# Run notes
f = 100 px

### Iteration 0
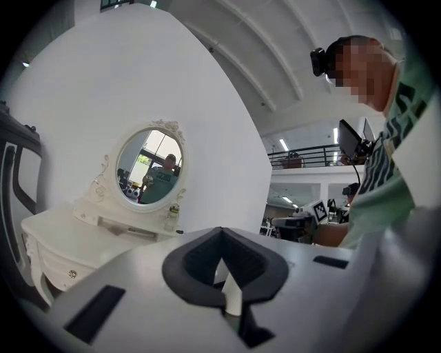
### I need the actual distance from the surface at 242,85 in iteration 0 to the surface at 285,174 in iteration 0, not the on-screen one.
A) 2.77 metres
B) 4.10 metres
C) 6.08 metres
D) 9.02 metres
B

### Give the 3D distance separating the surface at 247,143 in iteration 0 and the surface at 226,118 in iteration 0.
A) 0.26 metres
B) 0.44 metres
B


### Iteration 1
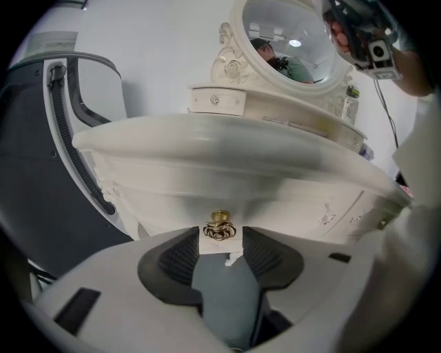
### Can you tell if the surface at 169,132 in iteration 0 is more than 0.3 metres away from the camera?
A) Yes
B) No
A

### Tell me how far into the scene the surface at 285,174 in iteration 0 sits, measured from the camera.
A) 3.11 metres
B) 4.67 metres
A

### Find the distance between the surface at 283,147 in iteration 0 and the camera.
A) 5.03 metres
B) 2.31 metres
A

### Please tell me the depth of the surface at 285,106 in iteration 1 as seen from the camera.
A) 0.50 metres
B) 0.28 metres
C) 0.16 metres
B

